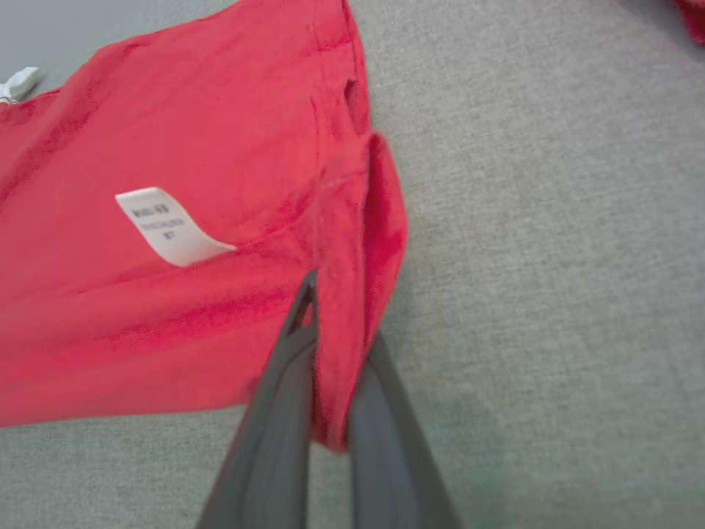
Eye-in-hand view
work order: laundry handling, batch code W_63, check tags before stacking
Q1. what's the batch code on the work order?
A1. the batch code is W_63.

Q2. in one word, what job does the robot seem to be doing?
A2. folding

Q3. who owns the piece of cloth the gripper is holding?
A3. i can't tell who owns it from a photo.

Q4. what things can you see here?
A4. there's red fabric with a white label, dark gripper fingers, a grey textured surface, a small white object at the left edge and a bit of something red in the top right corner.

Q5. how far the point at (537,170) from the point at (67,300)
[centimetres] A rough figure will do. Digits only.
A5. 21

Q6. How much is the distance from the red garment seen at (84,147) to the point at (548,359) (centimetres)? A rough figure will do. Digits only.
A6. 26

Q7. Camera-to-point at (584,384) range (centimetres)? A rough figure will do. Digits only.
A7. 11

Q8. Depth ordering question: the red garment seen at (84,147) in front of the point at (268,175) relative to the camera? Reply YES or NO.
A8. NO

